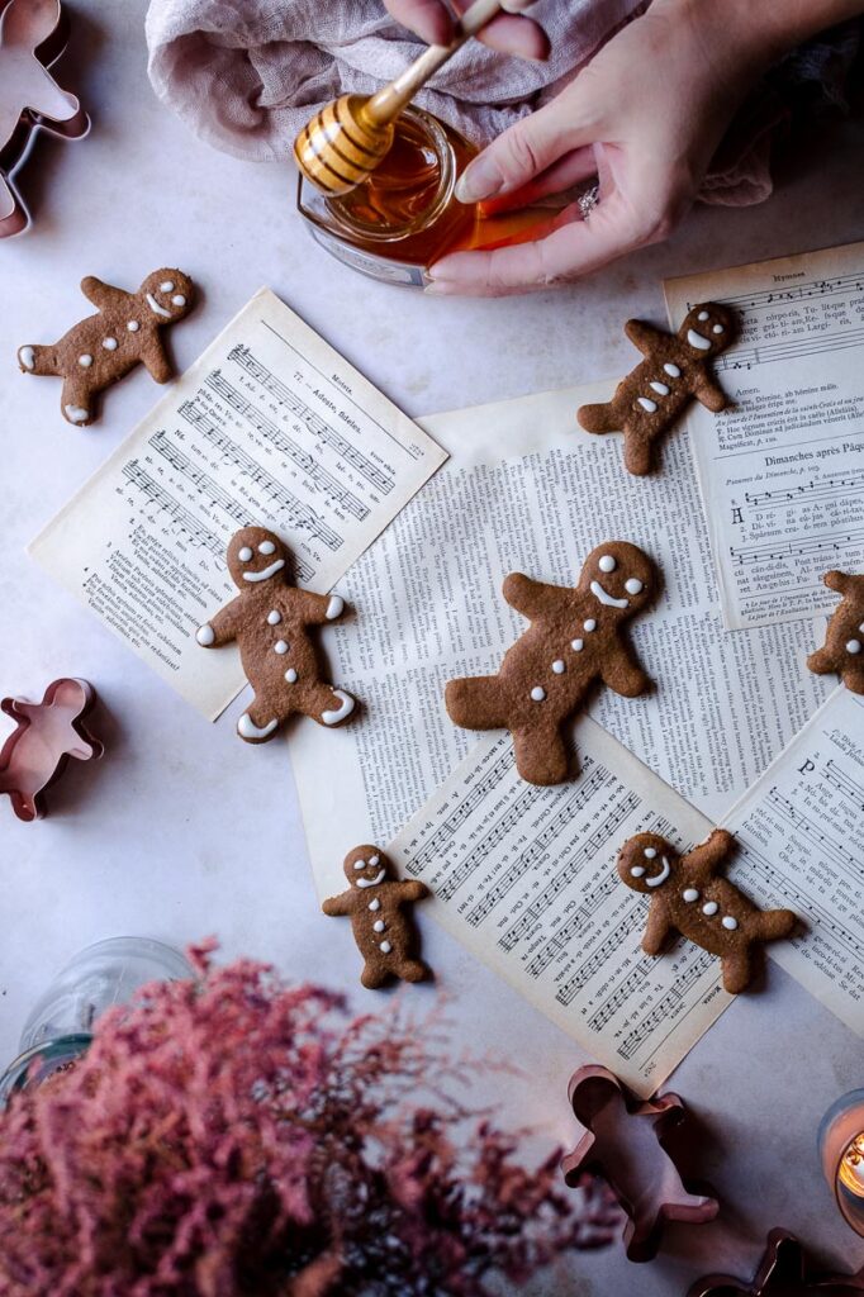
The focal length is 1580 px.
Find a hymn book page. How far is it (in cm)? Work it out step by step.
Pixel: (232, 480)
Opposite edges: (100, 616), (361, 375)
Span in the image = sqrt((361 - 100)^2 + (616 - 375)^2) = 355 px
Actual span: about 18.0 cm
Distance = focal length * actual span / span in the image = 1580 * 18.0 / 355 = 80.1 cm
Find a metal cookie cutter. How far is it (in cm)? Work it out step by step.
Pixel: (632, 1158)
Opposite edges: (585, 1068), (660, 1239)
Span in the image = sqrt((660 - 585)^2 + (1239 - 1068)^2) = 187 px
Actual span: about 9.1 cm
Distance = focal length * actual span / span in the image = 1580 * 9.1 / 187 = 76.9 cm
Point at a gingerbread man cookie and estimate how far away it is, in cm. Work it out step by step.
Pixel: (559, 657)
Opposite edges: (509, 731), (637, 549)
Span in the image = sqrt((637 - 509)^2 + (731 - 549)^2) = 223 px
Actual span: about 11.0 cm
Distance = focal length * actual span / span in the image = 1580 * 11.0 / 223 = 77.9 cm
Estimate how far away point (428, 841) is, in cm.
79.7
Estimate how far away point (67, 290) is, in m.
0.808
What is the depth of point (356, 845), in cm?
79.7
